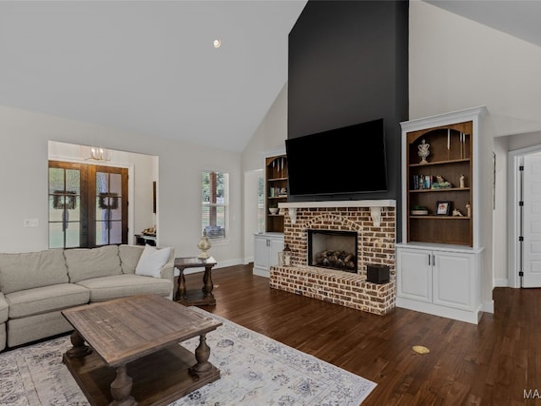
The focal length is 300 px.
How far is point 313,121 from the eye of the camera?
509 cm

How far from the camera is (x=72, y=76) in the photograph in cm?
422

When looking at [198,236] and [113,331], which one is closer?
[113,331]

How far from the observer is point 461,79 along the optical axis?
406 cm

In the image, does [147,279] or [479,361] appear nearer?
[479,361]

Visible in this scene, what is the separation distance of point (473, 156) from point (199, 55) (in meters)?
4.16

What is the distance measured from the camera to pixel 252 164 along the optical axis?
7.10 metres

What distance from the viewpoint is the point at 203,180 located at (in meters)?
6.60

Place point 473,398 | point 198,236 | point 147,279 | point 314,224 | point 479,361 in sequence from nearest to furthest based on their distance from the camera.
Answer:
point 473,398
point 479,361
point 147,279
point 314,224
point 198,236

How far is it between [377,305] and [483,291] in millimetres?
1396

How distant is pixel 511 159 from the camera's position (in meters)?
4.82

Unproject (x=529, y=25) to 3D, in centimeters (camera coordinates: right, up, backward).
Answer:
(225, 154, -254)

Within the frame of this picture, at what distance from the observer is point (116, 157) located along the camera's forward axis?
6.49m

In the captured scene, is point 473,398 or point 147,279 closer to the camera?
point 473,398

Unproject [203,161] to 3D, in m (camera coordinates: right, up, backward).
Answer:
(-1.43, 0.90, -6.53)

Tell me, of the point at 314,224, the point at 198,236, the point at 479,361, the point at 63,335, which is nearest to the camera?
the point at 479,361

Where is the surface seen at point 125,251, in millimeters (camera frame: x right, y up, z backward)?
(-2038, -686, -4326)

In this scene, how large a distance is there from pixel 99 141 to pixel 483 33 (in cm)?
588

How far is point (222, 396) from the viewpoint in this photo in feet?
7.01

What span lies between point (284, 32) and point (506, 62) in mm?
3472

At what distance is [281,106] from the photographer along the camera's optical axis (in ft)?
21.2

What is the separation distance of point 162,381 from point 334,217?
3257 mm

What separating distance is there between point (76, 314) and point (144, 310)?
21.1 inches
